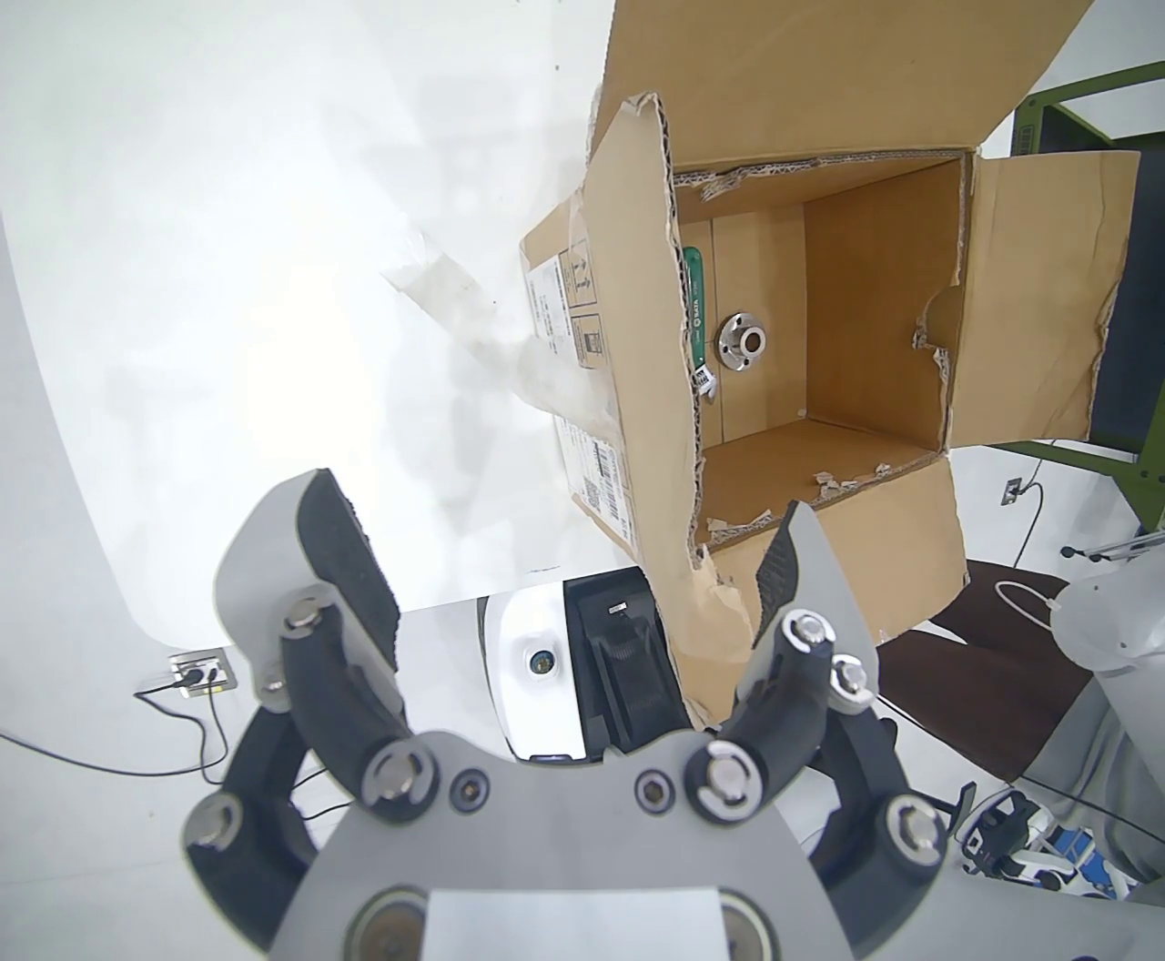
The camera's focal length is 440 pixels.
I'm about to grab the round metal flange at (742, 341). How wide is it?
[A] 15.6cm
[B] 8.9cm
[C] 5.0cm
[C]
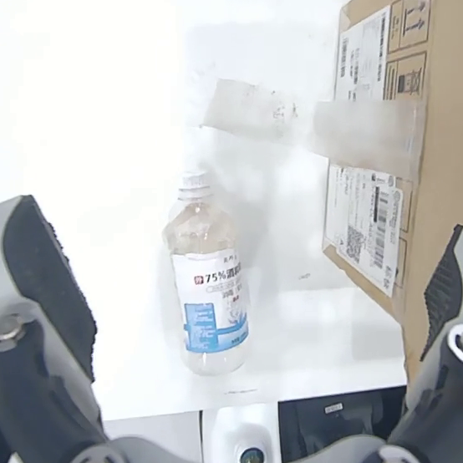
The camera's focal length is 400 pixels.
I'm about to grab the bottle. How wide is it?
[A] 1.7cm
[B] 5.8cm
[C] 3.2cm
[B]
